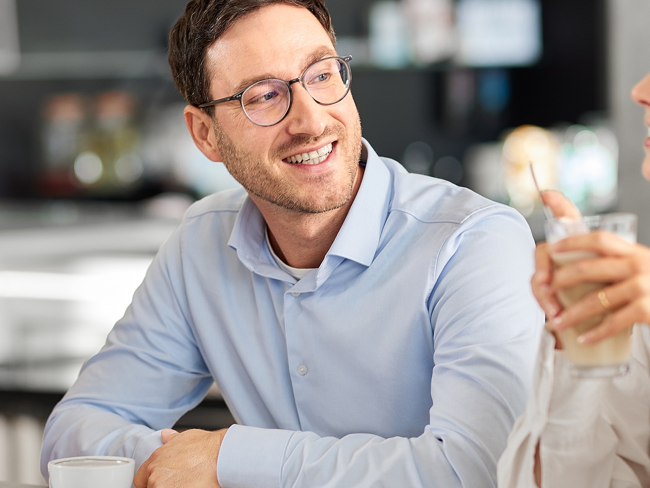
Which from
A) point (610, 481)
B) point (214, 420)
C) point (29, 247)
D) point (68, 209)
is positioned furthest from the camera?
point (68, 209)

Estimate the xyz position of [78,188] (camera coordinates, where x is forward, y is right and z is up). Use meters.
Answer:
(6.17, -1.04, 0.23)

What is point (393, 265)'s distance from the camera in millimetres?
1972

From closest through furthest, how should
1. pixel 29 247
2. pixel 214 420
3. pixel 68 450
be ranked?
pixel 68 450, pixel 214 420, pixel 29 247

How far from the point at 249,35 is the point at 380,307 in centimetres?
41

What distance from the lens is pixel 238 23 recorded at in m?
2.02

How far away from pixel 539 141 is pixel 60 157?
6.66 ft

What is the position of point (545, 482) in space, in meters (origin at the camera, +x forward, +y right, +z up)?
(1.57, 0.23, -0.25)

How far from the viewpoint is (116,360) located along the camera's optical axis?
2.12m

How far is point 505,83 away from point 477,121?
0.75ft

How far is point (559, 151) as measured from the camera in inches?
252

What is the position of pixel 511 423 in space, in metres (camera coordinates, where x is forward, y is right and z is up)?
(1.78, 0.22, -0.21)

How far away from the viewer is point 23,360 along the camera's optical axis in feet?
15.0

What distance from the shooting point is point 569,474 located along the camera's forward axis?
1.56 metres

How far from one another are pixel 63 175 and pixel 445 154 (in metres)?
2.16

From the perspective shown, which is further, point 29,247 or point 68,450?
point 29,247

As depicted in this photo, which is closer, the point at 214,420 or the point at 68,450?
the point at 68,450

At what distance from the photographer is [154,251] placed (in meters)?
5.24

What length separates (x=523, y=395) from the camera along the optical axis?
180cm

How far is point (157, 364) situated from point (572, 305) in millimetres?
865

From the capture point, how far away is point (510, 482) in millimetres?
1609

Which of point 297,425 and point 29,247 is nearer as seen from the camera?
point 297,425

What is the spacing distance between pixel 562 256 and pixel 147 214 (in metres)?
4.26
